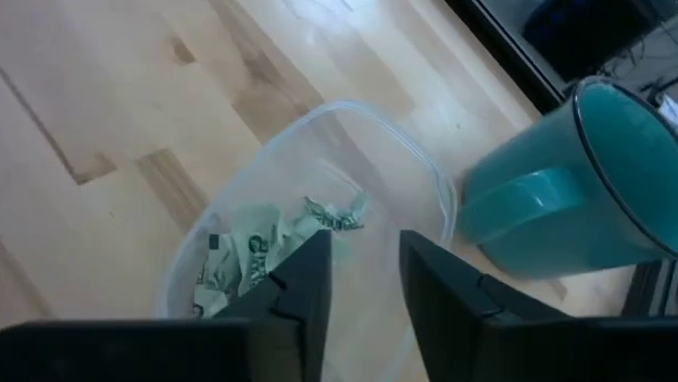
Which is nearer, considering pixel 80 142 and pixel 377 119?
pixel 80 142

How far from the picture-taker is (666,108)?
7.365 ft

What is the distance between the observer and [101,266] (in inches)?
5.95

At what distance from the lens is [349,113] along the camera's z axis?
0.244m

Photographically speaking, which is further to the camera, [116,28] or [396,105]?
[396,105]

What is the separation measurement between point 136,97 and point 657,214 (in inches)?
11.76

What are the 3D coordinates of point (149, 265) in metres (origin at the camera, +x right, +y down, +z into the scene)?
(-0.085, 0.033, 0.159)

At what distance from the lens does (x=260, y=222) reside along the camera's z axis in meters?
0.169

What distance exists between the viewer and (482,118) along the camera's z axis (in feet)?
0.998

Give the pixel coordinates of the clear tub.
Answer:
[353,136]

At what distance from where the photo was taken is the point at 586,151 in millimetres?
168

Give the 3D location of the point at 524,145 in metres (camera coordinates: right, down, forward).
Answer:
(0.112, -0.028, 0.212)

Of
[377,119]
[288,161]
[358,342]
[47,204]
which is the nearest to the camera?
[47,204]

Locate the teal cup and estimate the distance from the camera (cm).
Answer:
(569, 201), 17.3 cm

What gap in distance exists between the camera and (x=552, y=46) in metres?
2.099

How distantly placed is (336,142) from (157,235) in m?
0.117

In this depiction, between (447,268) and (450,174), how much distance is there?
189 mm

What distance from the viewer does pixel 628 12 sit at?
1.821 m

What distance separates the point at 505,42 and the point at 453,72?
78 mm
